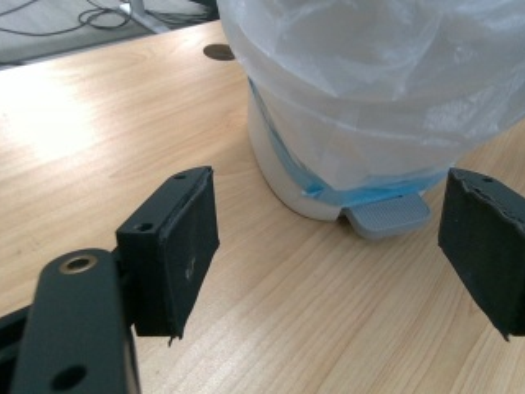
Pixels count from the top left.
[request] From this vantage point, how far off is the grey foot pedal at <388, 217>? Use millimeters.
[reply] 279 mm
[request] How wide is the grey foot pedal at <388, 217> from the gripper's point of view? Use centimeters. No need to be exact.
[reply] 3 cm
